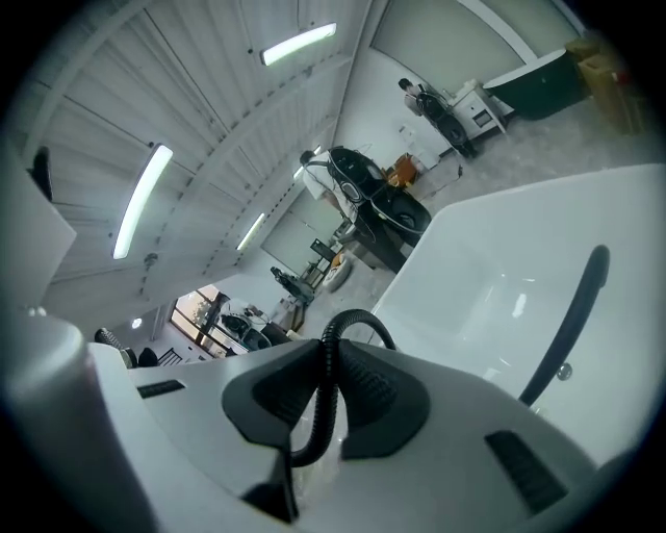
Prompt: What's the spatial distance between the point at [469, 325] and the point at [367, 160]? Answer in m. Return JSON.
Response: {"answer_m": 1.24}

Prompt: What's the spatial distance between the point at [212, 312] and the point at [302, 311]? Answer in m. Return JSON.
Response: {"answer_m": 4.44}

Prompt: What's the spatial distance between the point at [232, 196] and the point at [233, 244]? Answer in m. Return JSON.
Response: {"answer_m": 1.87}

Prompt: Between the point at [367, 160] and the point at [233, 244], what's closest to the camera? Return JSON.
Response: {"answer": "point at [367, 160]"}

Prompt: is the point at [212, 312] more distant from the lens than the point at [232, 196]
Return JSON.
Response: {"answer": true}

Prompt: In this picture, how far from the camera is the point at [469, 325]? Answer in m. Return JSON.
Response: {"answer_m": 0.63}

